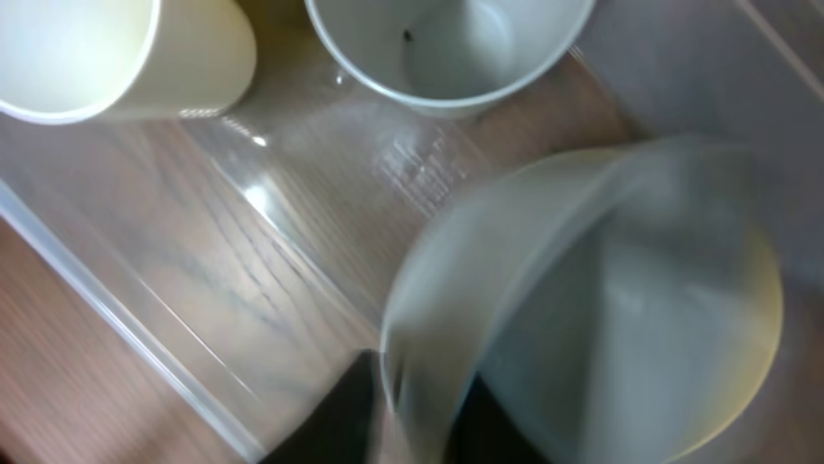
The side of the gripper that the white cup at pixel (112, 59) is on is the left.
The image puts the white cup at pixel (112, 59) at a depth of 12.0cm.
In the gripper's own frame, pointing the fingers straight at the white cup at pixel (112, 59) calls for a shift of 8.6cm left and 6.6cm up.
